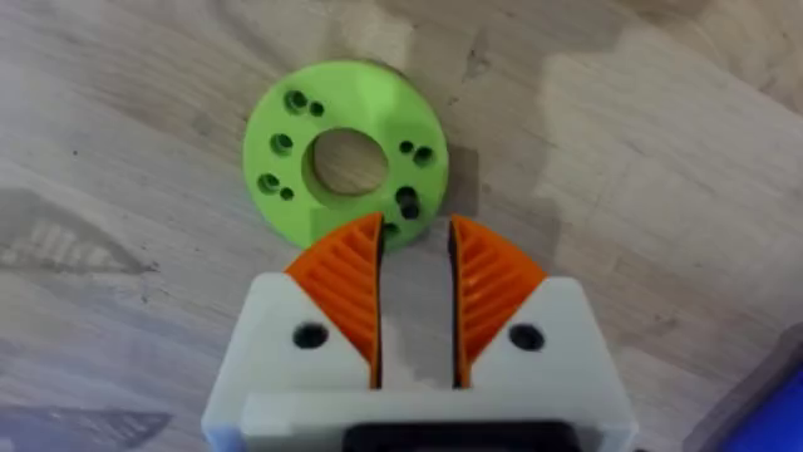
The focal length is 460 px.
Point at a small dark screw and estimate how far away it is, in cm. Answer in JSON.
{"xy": [409, 200], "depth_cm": 20.1}
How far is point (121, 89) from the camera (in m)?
0.20
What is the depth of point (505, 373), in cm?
12.0
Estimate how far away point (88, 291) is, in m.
0.24
